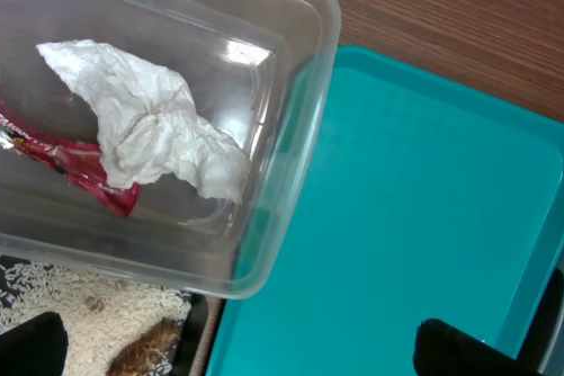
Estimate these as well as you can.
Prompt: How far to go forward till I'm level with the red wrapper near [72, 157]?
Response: Roughly 6.8 in ahead of the tips.

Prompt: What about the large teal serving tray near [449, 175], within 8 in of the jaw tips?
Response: No.

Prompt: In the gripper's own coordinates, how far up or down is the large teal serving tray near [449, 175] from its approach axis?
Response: It's 2.1 in down.

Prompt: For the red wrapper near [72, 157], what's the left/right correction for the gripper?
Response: Probably 4.7 in left.

